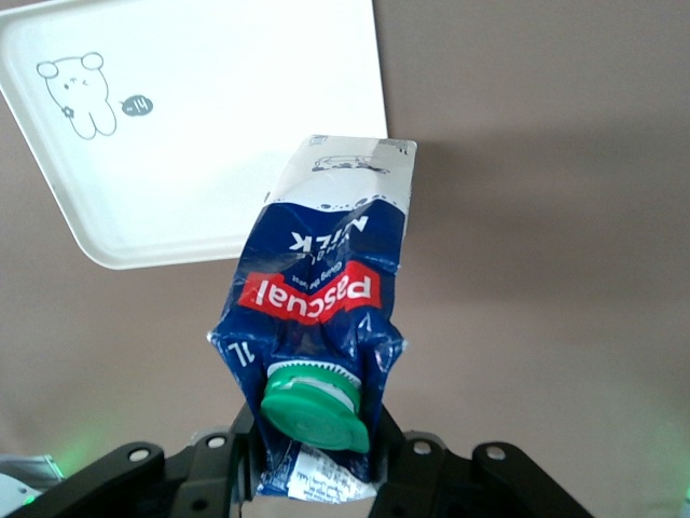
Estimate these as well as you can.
Which of these two is further from the camera: the tray near (215, 128), the surface at (44, 465)? Format: JSON
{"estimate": "surface at (44, 465)"}
is the camera less than 800 millimetres away from the surface at (587, 215)
Format: JSON
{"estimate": true}
What's the range from the camera to the surface at (249, 214)? Use millimeters. Format: JSON
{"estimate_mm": 379}
